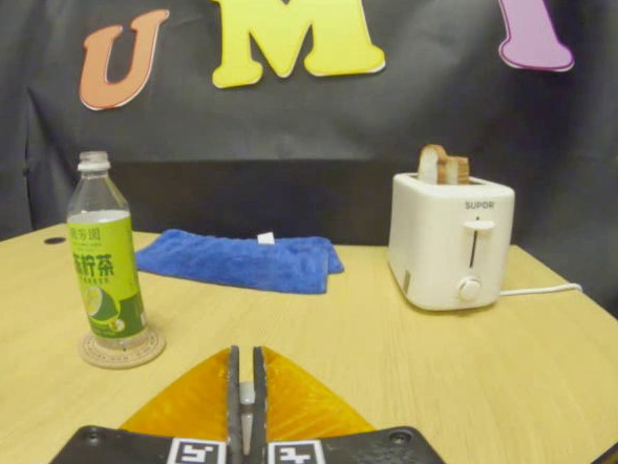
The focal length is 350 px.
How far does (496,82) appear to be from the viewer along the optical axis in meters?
0.472

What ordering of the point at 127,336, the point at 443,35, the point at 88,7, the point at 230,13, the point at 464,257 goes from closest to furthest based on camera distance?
the point at 127,336 → the point at 464,257 → the point at 443,35 → the point at 230,13 → the point at 88,7

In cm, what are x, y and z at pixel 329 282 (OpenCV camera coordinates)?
(3.3, 8.8, 50.3)

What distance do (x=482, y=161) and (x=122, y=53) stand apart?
91.8 centimetres

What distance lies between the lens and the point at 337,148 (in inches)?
23.78

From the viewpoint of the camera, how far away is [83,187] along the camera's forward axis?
233mm

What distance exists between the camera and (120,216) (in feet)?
0.814

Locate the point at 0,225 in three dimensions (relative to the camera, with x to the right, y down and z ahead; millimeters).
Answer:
(-979, 5, 731)

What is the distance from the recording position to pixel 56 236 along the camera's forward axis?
679 mm

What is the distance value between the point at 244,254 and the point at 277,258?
5.8cm

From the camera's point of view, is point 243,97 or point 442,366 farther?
point 243,97

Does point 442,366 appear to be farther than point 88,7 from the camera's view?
No

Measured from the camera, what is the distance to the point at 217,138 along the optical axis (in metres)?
0.655

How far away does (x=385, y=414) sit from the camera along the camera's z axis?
22.5 cm

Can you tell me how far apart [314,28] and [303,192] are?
1.247 ft

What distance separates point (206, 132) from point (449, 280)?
570 millimetres

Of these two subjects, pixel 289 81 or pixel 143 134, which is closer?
pixel 289 81

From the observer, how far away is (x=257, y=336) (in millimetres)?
346

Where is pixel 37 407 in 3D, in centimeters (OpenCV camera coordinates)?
(-20.8, 17.6, 16.6)

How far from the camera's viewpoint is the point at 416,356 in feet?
1.007

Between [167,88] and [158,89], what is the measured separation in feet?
0.083

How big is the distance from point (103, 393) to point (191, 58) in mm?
747

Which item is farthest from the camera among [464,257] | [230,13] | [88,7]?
[88,7]
